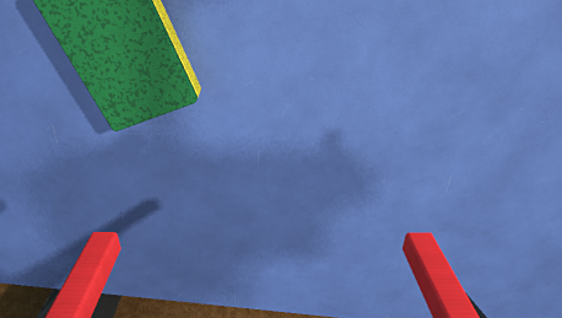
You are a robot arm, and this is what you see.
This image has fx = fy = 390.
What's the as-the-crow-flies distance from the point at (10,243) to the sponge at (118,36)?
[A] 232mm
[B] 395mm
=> A
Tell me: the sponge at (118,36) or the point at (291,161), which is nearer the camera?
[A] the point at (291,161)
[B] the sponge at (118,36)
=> B
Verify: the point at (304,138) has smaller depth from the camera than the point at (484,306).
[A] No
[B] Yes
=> B
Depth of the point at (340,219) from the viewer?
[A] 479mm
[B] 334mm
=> B
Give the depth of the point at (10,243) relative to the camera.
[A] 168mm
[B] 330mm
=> B
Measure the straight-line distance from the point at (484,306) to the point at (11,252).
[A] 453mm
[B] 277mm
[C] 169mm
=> A
